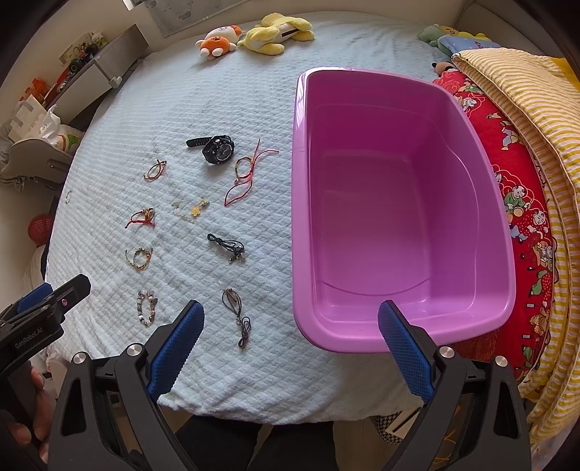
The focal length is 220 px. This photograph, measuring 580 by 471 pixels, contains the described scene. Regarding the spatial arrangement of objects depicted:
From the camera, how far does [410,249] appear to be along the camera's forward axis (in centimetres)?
35.0

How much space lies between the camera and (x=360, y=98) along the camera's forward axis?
10.97 inches

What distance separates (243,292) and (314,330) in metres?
0.222

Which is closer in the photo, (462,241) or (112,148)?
(462,241)

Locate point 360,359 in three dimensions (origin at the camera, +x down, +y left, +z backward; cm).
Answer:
(18.0, -11.1, -31.5)

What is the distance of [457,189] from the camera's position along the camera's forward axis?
0.841ft

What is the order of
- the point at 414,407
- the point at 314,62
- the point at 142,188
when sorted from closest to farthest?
the point at 414,407, the point at 142,188, the point at 314,62

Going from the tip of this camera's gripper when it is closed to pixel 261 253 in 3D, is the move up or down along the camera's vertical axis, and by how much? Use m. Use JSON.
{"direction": "up", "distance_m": 0.026}

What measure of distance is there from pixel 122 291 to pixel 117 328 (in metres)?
0.092

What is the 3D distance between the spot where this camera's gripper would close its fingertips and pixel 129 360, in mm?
94

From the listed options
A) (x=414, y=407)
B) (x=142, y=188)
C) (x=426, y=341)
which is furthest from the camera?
(x=142, y=188)

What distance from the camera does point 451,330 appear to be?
15.2 centimetres

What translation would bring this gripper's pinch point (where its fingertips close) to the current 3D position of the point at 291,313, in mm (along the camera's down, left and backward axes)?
(68, 0, -215)

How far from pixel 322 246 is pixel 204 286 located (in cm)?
21.7

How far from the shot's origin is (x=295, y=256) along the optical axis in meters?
0.182

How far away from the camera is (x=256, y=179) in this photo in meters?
0.408

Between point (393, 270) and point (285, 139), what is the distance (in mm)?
331

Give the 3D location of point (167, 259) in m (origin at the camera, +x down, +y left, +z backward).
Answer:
(0.023, 0.244, -0.389)

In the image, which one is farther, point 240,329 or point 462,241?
point 240,329

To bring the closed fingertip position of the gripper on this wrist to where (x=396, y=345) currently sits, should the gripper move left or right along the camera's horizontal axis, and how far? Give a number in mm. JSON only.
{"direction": "right", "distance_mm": 48}

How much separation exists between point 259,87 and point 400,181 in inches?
16.91

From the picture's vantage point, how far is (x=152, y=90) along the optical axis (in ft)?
1.821

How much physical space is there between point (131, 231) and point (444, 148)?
64.4 cm

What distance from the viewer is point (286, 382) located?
318 mm

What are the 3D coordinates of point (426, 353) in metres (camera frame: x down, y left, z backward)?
(0.041, -0.052, -0.067)

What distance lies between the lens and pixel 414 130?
1.037 ft

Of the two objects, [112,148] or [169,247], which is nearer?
[169,247]
